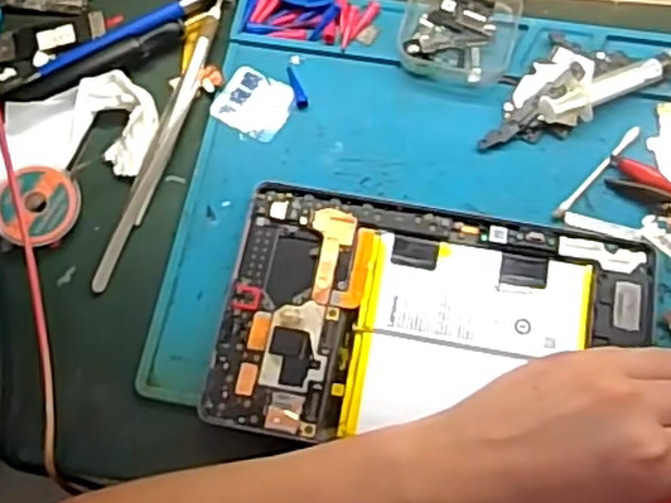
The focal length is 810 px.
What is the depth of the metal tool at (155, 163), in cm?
44.2
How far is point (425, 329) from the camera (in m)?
0.393
